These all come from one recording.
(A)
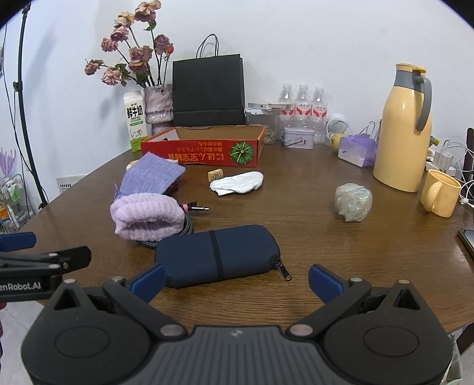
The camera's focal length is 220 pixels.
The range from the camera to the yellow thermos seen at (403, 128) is 360 millimetres.
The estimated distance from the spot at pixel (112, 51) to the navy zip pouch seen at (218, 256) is 843 millimetres.
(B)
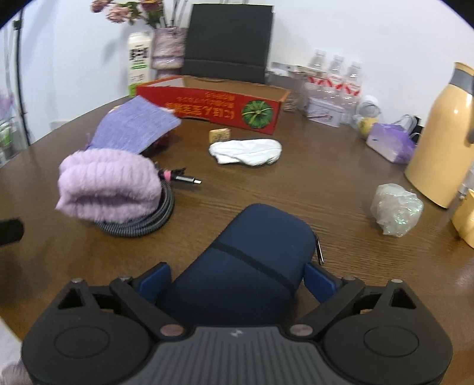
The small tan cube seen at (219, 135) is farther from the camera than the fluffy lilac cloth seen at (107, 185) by 184 millimetres.
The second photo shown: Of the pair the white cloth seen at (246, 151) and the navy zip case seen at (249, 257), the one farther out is the white cloth.
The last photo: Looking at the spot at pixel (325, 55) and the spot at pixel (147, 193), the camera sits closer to the spot at pixel (147, 193).
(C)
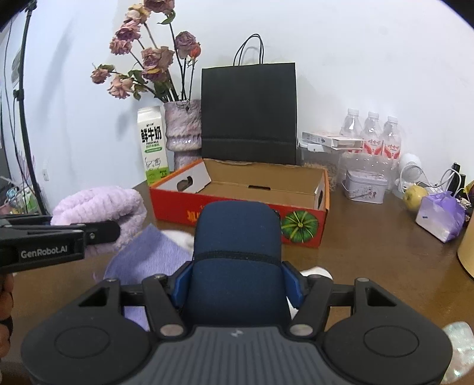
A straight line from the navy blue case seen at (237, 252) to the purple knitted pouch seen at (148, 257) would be 156 millimetres long.
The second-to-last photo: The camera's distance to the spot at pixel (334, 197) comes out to 268 millimetres.
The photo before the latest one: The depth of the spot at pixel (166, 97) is 401 millimetres.
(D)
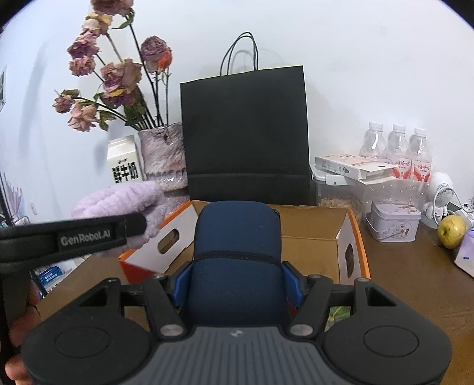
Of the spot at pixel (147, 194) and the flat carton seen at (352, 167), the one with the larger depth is the flat carton seen at (352, 167).
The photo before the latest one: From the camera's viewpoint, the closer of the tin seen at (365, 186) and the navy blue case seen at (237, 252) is the navy blue case.
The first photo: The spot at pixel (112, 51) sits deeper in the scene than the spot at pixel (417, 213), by 205 millimetres.
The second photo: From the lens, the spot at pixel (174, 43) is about 503 millimetres away.
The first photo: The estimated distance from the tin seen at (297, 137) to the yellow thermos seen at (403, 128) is 371 millimetres.
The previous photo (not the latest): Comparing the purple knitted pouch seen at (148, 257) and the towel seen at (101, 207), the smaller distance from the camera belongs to the towel.
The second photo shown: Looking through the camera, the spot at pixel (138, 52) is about 494 millimetres away.
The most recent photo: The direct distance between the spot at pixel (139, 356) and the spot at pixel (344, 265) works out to 326 millimetres.
